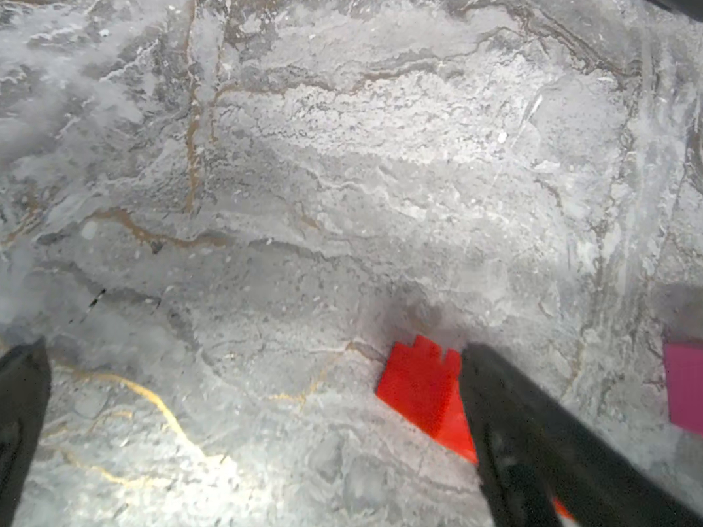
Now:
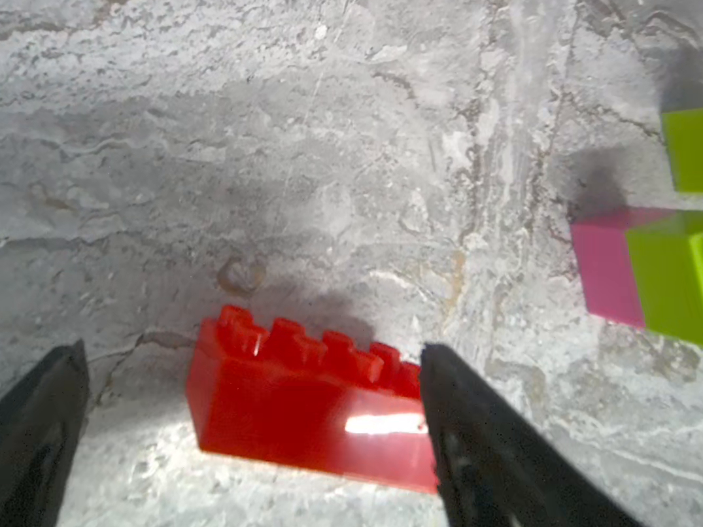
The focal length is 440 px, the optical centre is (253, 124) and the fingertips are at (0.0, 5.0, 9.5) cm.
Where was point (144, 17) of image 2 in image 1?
[386, 95]
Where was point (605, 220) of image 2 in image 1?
[693, 346]
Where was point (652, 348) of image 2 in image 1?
out of view
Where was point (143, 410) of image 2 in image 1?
[343, 404]
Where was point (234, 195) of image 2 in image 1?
[427, 249]
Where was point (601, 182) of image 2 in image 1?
[689, 314]
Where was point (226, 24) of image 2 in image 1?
[439, 114]
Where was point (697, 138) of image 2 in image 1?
out of view
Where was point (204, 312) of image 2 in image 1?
[395, 337]
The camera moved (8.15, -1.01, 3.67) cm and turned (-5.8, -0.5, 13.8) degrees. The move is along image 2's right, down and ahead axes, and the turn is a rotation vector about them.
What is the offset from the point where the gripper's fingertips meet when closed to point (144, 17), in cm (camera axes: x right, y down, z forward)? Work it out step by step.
Match in image 1: (386, 95)
Lens distortion: small
Without the rotation = (386, 95) rotated by (5.8, 0.5, -13.8) degrees = (376, 18)
Parallax in x = 376 - 144 = 232 px
Pixels from centre = 376 - 253 = 123 px
Depth = (focal length × move right - pixels from centre × move ahead) / parallax = (440 × 8.15 - 123 × 3.67) / 232 = (3586 - 451.41) / 232 = 3134.59 / 232 = 13.5 cm
Right of the camera ≈ -3.3 cm
Down from the camera ≈ -3.1 cm
From the fingertips = (right, down, depth) - fingertips = (-3.3, -3.1, 13.5) - (0.0, 5.0, 9.5) = (-3.3, -8.1, 4.0) cm
Between the fingers? no
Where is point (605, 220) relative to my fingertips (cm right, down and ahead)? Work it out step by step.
Match in image 1: (693, 346)
Lens distortion: small
Without the rotation = (693, 346) rotated by (5.8, 0.5, -13.8) degrees = (720, 188)
Parallax in x = 720 - 605 = 115 px
Pixels from centre = 720 - 253 = 467 px
Depth = (focal length × move right - pixels from centre × move ahead) / parallax = (440 × 8.15 - 467 × 3.67) / 115 = (3586 - 1713.89) / 115 = 1872.11 / 115 = 16.3 cm
Right of the camera ≈ 13.1 cm
Down from the camera ≈ 3.3 cm
From the fingertips = (right, down, depth) - fingertips = (13.1, 3.3, 16.3) - (0.0, 5.0, 9.5) = (13.1, -1.7, 6.8) cm
Between the fingers? no
